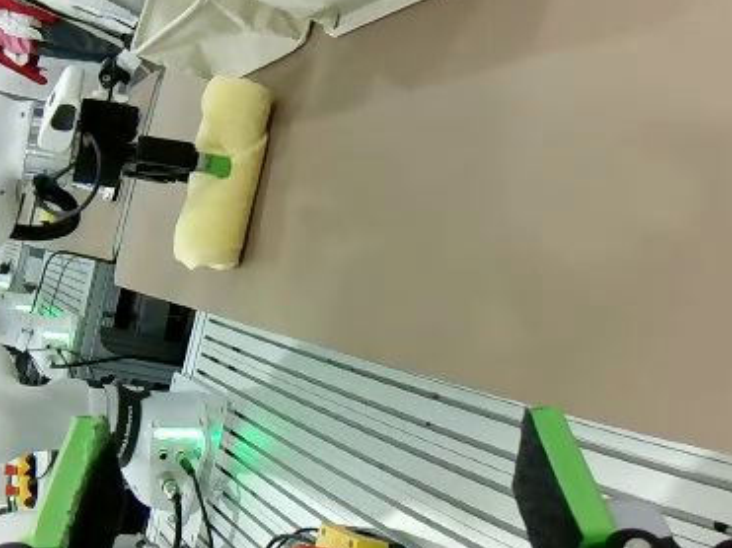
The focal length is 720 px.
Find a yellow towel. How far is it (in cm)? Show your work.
Location: (210, 237)
Edges: (205, 267), (243, 80)
Apparent span = √((243 − 205)² + (267 − 80)²) = 191 px
Physical span ≈ 21.6 cm
Distance from the camera = focal length × physical span / apparent span = 720 × 21.6 / 191 = 81.4 cm
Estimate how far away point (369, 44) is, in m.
0.67
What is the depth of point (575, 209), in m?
0.42
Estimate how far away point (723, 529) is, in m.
0.40
